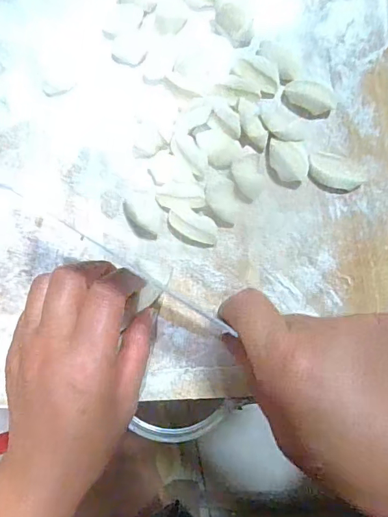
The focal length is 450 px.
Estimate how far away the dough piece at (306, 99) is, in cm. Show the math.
Edges: (285, 84), (334, 110)
Actual size ≈ 3.6 cm
Apparent size = √((334 − 285)² + (110 − 84)²) = 55 px
Distance from the camera = focal length × actual size ÷ apparent size = 450 × 3.6 ÷ 55 = 29.5 cm
